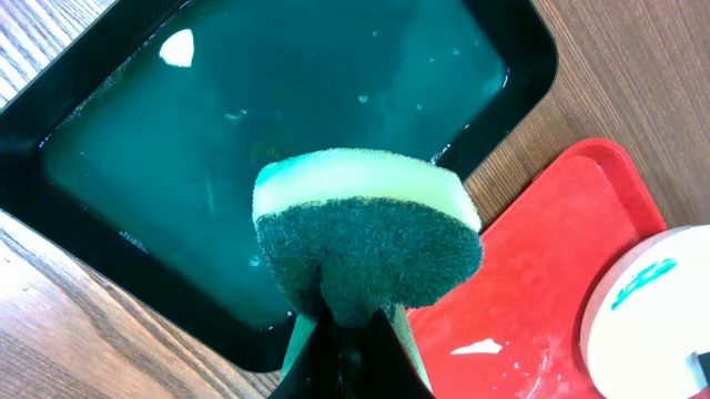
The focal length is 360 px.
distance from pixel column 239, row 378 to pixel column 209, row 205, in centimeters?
12.3 cm
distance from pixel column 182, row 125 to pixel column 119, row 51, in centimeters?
4.6 cm
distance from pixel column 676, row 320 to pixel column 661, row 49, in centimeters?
25.3 cm
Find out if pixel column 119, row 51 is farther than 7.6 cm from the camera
yes
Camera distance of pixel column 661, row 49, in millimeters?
290 mm
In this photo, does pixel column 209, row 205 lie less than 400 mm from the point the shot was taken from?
yes
